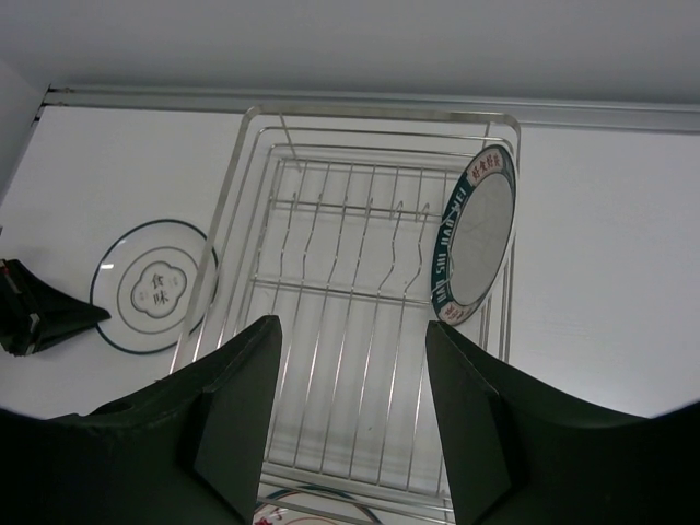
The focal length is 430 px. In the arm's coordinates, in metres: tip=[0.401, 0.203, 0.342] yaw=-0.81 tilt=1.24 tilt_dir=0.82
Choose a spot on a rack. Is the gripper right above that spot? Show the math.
Rack: pixel (334, 196)
Where the gripper would land: (409, 405)
Gap right in the image ≈ -0.084 m
Gap up in the image ≈ 0.267 m
Image right, in the arm's axes = (cos(yaw), sin(yaw)) = (cos(-0.81), sin(-0.81)) = (0.689, -0.724)
Image up, in the arm's axes = (-sin(yaw), cos(yaw)) = (0.724, 0.689)
Move = gap right × image right + gap up × image up = -0.084 × (0.689, -0.724) + 0.267 × (0.724, 0.689) = (0.135, 0.245) m
Goal = tip + move = (0.401, 0.203) + (0.135, 0.245) = (0.536, 0.448) m
Distance to move = √(0.135² + 0.245²) = 0.280 m
Lined up (within 0.02 m)? 0.280 ≥ 0.02, so no
